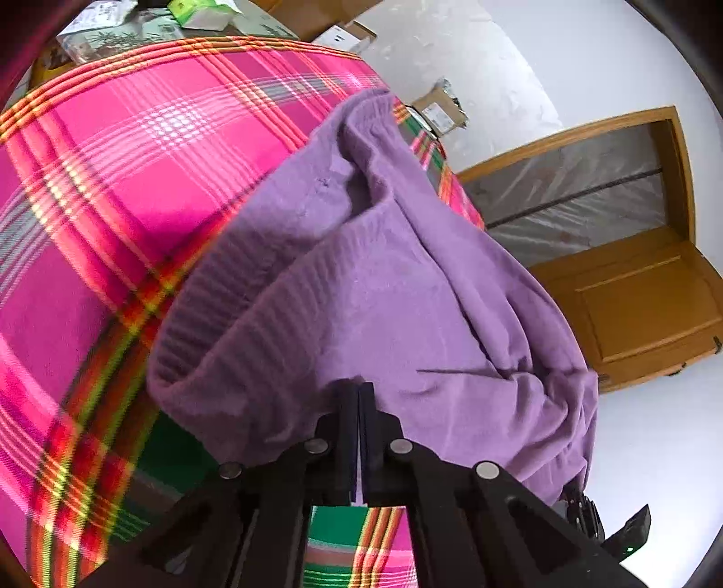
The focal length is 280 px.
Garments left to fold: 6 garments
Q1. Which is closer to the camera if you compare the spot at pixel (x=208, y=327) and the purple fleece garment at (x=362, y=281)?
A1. The spot at pixel (x=208, y=327).

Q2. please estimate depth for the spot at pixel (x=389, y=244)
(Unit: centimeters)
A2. 18.0 cm.

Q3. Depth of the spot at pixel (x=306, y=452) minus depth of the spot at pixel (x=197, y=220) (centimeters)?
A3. -2.6 cm.

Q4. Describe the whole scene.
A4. A soft purple fabric item with a ribbed band lies bunched up on a multicolored plaid cloth, with black gripper fingers at its near edge. In the background there is a brown wooden door with a glass-like upper panel, set in a pale wall. A small cardboard box and other items sit near the far edge.

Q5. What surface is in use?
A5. A surface covered with a bright pink, green and orange plaid cloth.

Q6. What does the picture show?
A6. A black gripper is positioned over a crumpled purple piece of fabric with a ribbed edge, lying on a colorful plaid cloth.

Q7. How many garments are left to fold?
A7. 6 garments

